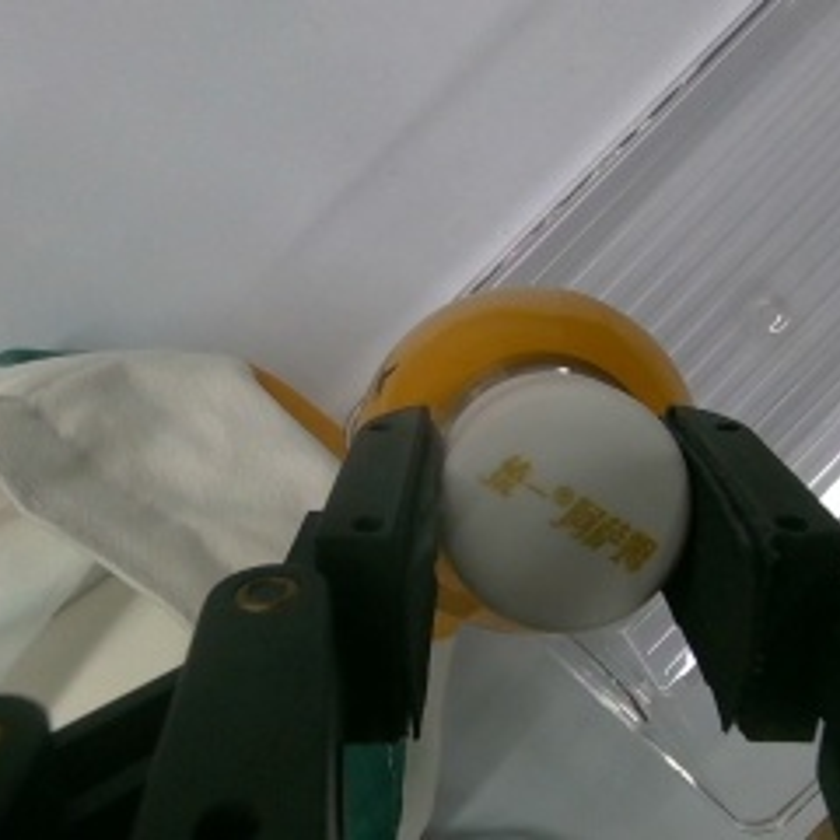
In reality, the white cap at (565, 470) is 3 cm wide.
